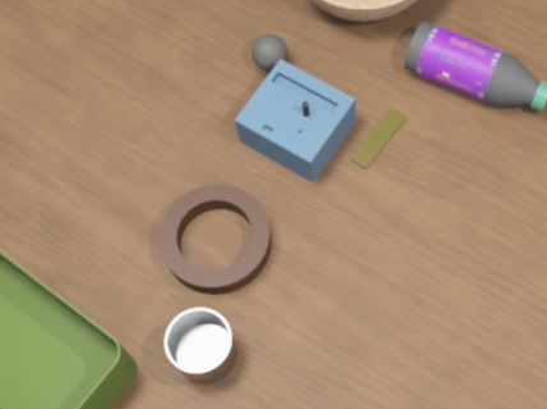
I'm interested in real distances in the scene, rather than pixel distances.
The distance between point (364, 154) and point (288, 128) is 9 centimetres.
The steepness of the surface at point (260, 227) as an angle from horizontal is 0 degrees.
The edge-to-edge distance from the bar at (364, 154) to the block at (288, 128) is 2 centimetres.
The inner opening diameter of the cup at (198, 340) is 6 centimetres.
